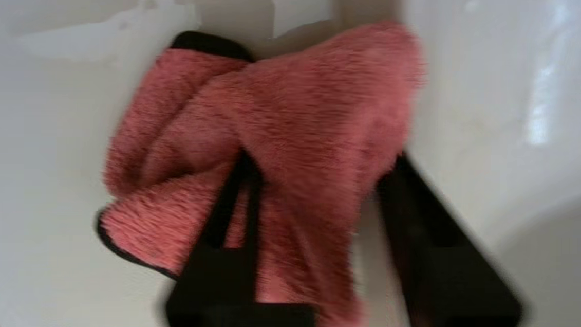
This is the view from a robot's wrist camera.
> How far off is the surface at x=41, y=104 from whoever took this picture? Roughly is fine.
About 17 cm.
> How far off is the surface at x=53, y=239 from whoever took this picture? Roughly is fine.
About 19 cm.
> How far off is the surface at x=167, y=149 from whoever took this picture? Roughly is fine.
About 15 cm.
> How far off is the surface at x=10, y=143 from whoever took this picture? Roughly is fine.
About 17 cm.
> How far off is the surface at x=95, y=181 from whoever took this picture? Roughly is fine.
About 18 cm.
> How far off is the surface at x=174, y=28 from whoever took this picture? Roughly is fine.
About 16 cm.
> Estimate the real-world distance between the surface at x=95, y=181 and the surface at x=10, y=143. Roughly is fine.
About 4 cm.
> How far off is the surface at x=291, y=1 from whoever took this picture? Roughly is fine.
Approximately 16 cm.
